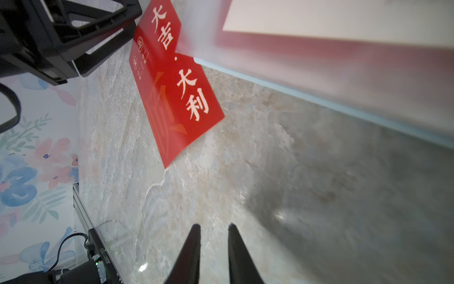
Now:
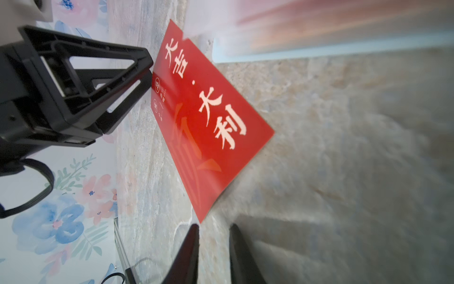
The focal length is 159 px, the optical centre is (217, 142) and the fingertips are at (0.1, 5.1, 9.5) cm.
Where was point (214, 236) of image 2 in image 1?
[182, 192]
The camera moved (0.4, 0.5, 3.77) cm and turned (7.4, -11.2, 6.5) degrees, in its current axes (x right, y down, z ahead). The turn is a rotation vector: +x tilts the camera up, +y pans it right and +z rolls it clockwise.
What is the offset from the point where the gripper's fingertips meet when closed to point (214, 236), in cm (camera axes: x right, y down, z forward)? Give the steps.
In image 1: (182, 192)
Lens distortion: small, but non-square pixels can throw off triangulation
Depth ≈ 11.5 cm
Right of the camera ≈ -0.2 cm
Down from the camera ≈ 6.4 cm
From the fingertips = (right, down, depth) - fingertips = (-0.2, 6.4, 11.5) - (0.1, 5.1, 9.5) = (-0.3, 1.3, 2.0) cm
Would closing now pinch that exact spot? no
